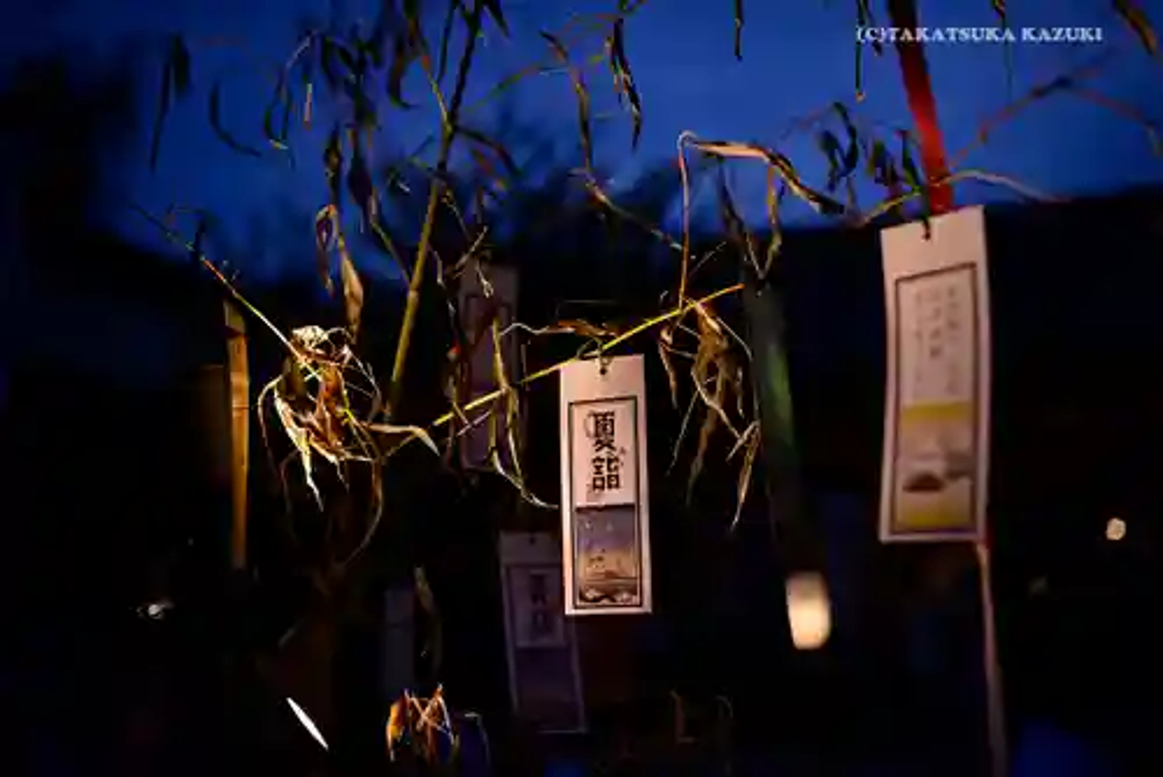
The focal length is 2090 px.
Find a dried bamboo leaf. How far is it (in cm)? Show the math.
Location: (773, 164)
Edges: (685, 133), (843, 208)
Size in pixels = √((843 - 685)² + (208 - 133)²) = 175 px
Actual size ≈ 11.0 cm
Distance = focal length × actual size / size in pixels = 2090 × 11.0 / 175 = 131.4 cm
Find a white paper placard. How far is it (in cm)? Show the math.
Location: (936, 380)
Edges: (933, 540), (940, 217)
Size in pixels = √((940 - 933)² + (540 - 217)²) = 323 px
Actual size ≈ 19.5 cm
Distance = focal length × actual size / size in pixels = 2090 × 19.5 / 323 = 126.2 cm
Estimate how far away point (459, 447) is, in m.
1.39
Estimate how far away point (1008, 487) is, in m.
1.25
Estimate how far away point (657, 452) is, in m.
1.34
